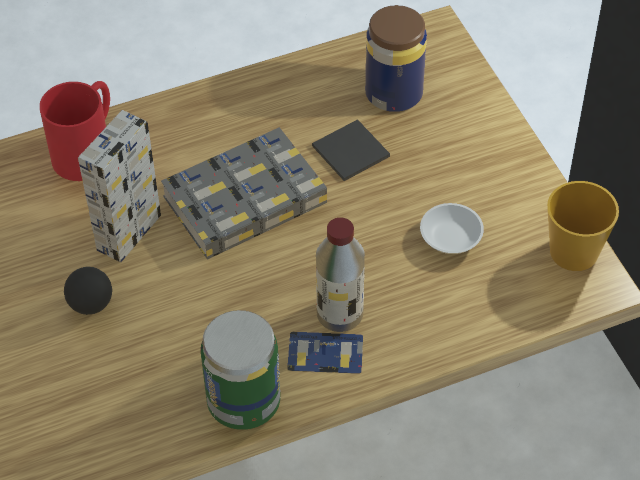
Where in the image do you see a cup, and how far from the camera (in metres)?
(580, 217), 1.873 metres

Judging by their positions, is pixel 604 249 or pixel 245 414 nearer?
pixel 245 414

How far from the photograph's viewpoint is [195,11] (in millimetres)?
3176

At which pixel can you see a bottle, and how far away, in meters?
(340, 277), 1.723 meters

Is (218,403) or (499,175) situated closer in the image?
(218,403)

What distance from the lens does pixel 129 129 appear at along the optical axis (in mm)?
1771

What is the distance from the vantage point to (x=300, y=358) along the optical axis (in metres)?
1.79

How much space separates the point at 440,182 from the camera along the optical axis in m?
1.95

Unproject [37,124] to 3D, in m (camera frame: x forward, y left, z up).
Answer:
(2.988, 0.550, 0.225)

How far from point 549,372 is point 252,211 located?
0.93 meters

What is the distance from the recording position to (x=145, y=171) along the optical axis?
1828 millimetres

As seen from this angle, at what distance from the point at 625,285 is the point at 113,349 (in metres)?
0.62

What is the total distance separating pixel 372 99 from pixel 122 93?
1.12 m

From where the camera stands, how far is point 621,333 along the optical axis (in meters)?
2.61

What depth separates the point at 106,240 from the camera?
1.85 metres

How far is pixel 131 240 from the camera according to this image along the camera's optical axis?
6.146ft

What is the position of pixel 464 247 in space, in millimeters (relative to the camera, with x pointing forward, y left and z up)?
(1877, -177, -9)

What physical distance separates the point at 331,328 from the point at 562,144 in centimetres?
125.9

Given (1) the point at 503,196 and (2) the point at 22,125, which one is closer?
(1) the point at 503,196
